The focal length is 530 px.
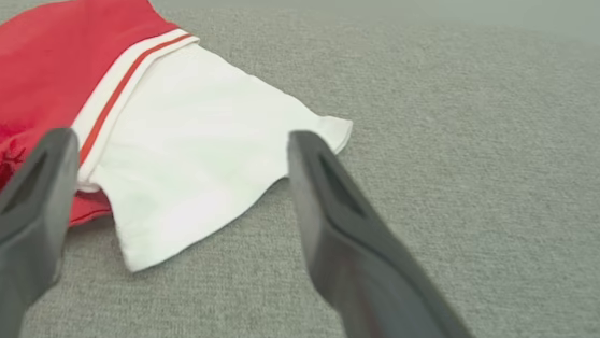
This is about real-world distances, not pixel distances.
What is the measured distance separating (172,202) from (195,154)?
0.031 m

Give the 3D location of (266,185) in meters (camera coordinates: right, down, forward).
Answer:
(-0.014, 0.007, 0.229)

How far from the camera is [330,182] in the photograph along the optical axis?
0.314 feet

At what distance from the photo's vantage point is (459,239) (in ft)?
0.809

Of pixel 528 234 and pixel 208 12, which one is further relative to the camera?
pixel 208 12

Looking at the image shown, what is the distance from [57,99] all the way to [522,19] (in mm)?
723

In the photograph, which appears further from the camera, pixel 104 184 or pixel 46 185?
pixel 104 184

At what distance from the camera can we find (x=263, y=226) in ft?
0.729

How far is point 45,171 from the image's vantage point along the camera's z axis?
0.283 feet

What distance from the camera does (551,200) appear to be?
282 millimetres

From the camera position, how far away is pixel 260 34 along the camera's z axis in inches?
13.76

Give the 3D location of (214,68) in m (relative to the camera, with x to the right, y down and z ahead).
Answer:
(-0.045, -0.053, 0.280)

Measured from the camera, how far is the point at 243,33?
348 millimetres

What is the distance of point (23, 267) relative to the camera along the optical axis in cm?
7.5

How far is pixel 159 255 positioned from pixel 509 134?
209mm

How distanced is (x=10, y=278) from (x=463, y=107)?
0.965ft

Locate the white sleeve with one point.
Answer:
(208, 155)

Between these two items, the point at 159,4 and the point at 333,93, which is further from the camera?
the point at 159,4
